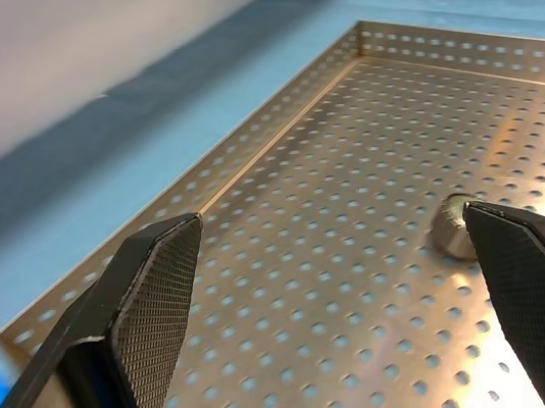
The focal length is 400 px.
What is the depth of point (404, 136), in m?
0.327
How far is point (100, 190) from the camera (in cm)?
36.9
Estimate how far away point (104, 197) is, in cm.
36.0
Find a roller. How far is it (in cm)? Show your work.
Position in the image: (455, 223)
Opposite edges: (451, 257), (453, 194)
Apparent span = sqrt((453 - 451)**2 + (257 - 194)**2) = 63 px
Physical span ~ 4.0 cm
Distance = focal length * physical span / apparent span = 400 * 4.0 / 63 = 25.4 cm
